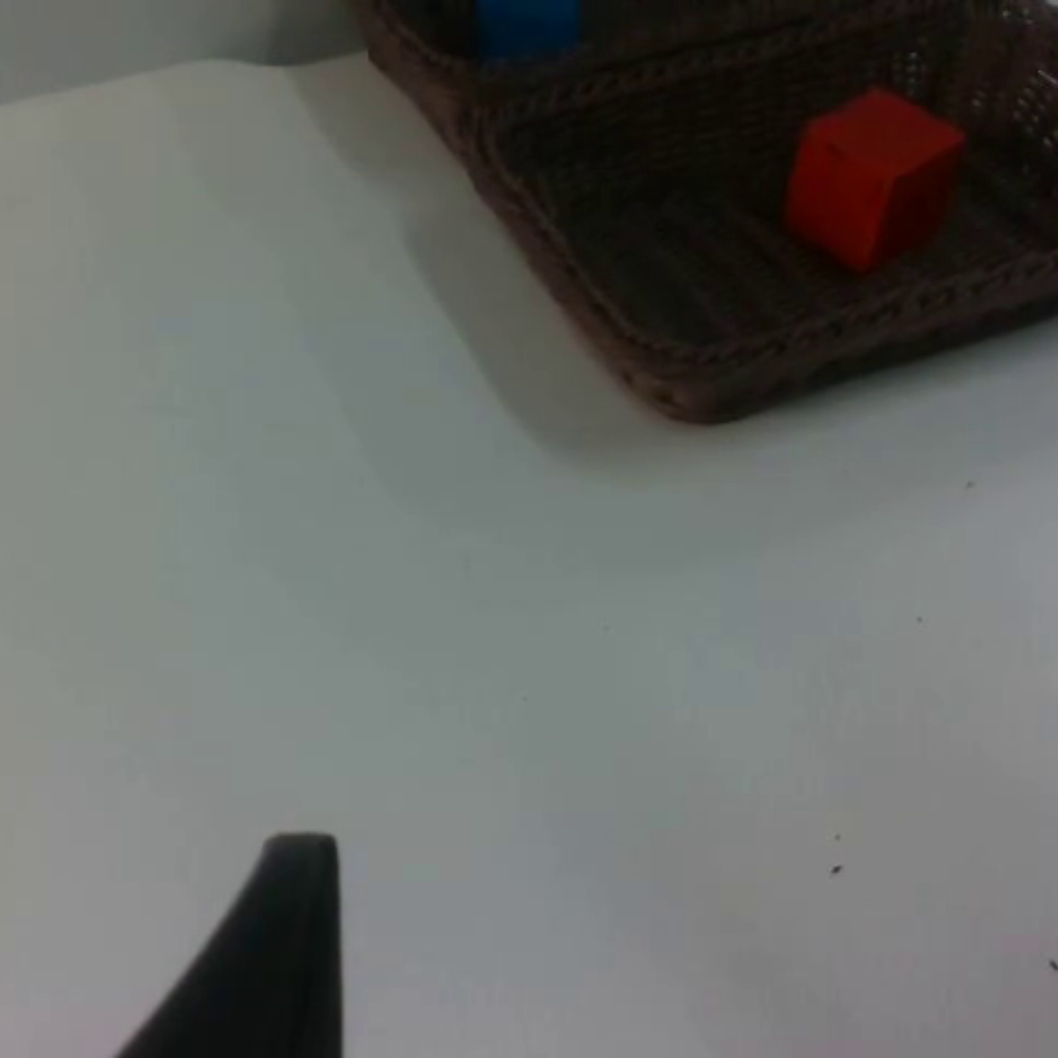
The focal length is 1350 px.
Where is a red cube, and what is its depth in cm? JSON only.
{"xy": [869, 179], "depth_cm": 55.8}
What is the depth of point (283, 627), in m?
0.495
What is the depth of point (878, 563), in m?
0.502
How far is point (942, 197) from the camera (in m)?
0.579
